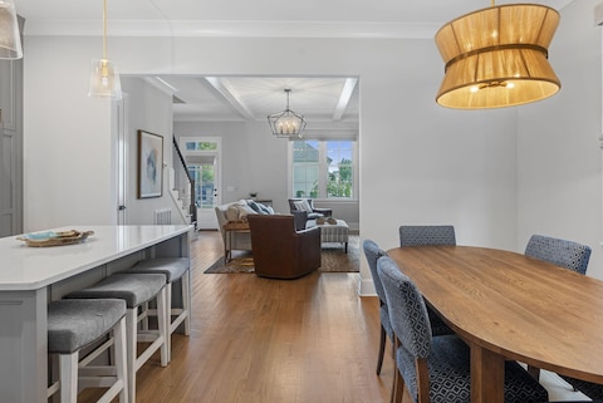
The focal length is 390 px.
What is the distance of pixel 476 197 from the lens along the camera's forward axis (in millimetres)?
4026

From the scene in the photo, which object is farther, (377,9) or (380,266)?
(377,9)

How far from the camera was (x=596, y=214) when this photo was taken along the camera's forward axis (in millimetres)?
2892

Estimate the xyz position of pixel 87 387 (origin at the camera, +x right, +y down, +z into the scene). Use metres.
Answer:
(-1.12, 0.97, 2.19)

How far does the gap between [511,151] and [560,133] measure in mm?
744

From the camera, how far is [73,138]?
406 cm

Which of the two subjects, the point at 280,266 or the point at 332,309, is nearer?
the point at 332,309

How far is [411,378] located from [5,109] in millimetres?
4195

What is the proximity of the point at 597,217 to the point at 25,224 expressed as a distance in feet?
17.0

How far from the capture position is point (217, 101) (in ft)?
24.1

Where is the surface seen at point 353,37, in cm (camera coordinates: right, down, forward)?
(55, -172, 394)

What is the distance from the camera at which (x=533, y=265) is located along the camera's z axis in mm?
2188

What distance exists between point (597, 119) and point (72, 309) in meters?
3.62

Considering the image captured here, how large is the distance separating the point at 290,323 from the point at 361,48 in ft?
9.14

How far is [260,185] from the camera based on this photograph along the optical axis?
9.51 meters

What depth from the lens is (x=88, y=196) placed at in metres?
4.09

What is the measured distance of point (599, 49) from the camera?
2743 mm

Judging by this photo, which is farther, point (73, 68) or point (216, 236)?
point (216, 236)

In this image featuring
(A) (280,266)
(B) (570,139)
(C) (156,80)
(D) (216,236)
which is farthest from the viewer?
(D) (216,236)

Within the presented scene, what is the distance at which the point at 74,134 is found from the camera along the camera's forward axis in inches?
160

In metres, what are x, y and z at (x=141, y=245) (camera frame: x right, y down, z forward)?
(-0.90, 0.24, 2.29)

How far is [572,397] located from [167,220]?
18.6 feet

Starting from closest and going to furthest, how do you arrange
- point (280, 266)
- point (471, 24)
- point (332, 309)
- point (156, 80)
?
point (471, 24)
point (332, 309)
point (280, 266)
point (156, 80)
